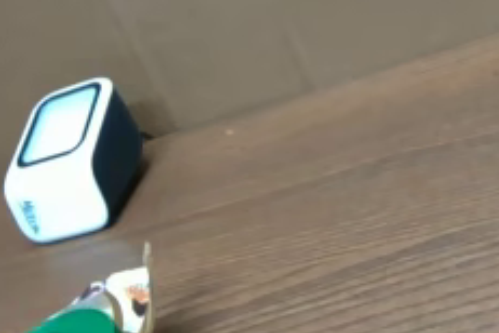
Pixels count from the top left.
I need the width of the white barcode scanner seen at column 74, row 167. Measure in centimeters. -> 12.4 cm
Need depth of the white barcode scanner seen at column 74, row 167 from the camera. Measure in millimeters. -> 559 mm
